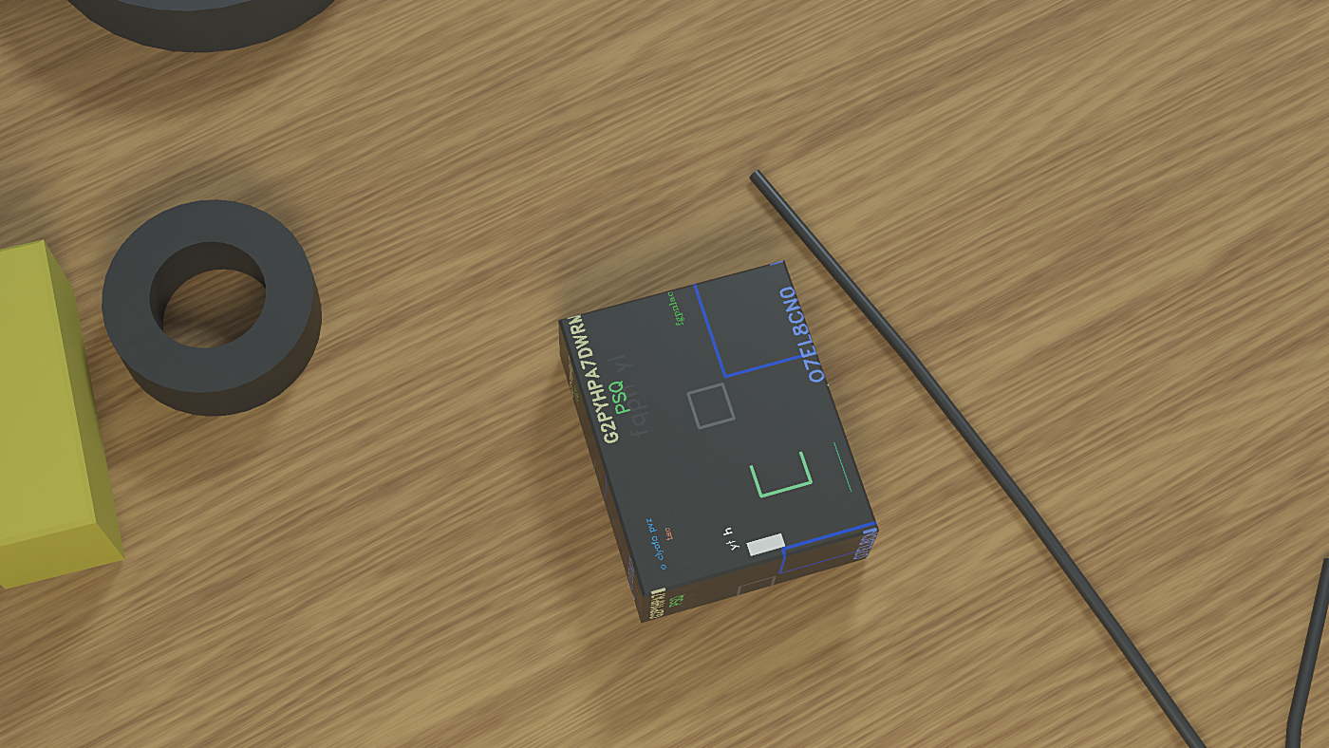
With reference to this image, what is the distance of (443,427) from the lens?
0.575m

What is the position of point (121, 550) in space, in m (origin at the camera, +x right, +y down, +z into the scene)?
(-0.147, 0.048, 0.556)

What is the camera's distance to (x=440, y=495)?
568mm

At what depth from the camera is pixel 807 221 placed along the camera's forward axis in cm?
60.1

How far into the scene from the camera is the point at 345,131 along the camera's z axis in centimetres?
60.7

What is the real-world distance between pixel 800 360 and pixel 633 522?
6.5 cm

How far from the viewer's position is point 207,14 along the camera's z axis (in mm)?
596

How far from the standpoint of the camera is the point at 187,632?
552 mm

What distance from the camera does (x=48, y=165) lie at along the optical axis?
1.969 feet

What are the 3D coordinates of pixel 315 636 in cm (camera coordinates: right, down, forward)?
(-9.4, 7.1, 55.3)

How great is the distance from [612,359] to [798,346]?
5.1cm

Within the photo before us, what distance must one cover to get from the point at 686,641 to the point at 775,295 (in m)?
0.097

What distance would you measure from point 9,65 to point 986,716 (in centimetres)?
34.2

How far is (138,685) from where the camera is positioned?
1.792 feet

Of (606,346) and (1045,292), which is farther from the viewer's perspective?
(1045,292)

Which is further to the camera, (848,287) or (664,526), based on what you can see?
(848,287)

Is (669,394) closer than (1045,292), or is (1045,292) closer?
(669,394)
